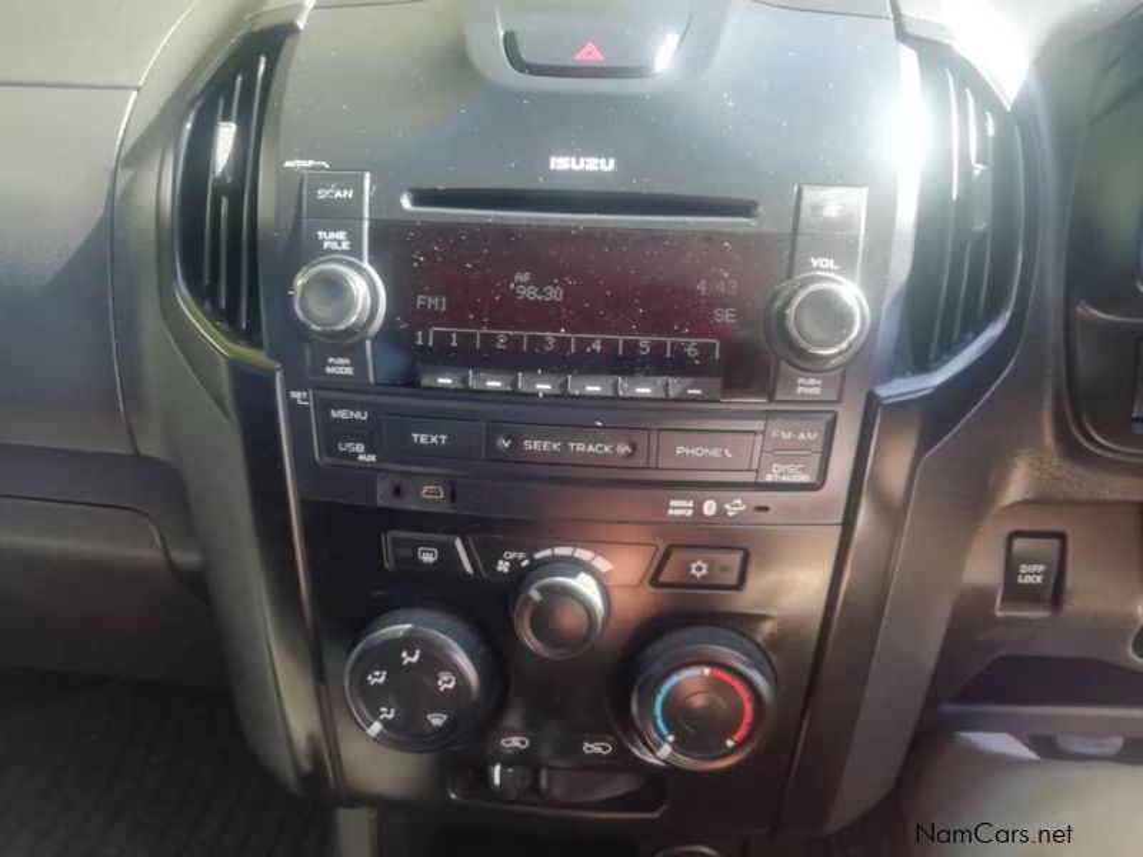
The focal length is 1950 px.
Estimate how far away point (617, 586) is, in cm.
72.0
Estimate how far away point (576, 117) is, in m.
0.684
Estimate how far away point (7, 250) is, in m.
0.758
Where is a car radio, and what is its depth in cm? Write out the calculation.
Position in the image: (579, 300)
Edges: (292, 292), (866, 309)
Apparent size = √((866 − 292)² + (309 − 292)²) = 574 px
Physical size ≈ 20.3 cm
Depth = focal length × physical size ÷ apparent size = 1950 × 20.3 ÷ 574 = 69.0 cm
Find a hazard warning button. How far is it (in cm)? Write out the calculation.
Position in the image: (593, 50)
Edges: (505, 50), (677, 49)
Apparent size = √((677 − 505)² + (50 − 49)²) = 172 px
Physical size ≈ 6.1 cm
Depth = focal length × physical size ÷ apparent size = 1950 × 6.1 ÷ 172 = 69.2 cm
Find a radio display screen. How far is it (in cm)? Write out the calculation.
Position in the image: (577, 302)
Edges: (386, 293), (763, 307)
Apparent size = √((763 − 386)² + (307 − 293)²) = 377 px
Physical size ≈ 13.3 cm
Depth = focal length × physical size ÷ apparent size = 1950 × 13.3 ÷ 377 = 68.8 cm
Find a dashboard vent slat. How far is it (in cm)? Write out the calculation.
Position in the image: (960, 220)
Edges: (949, 360), (972, 74)
Apparent size = √((972 − 949)² + (360 − 74)²) = 287 px
Physical size ≈ 10.4 cm
Depth = focal length × physical size ÷ apparent size = 1950 × 10.4 ÷ 287 = 70.7 cm
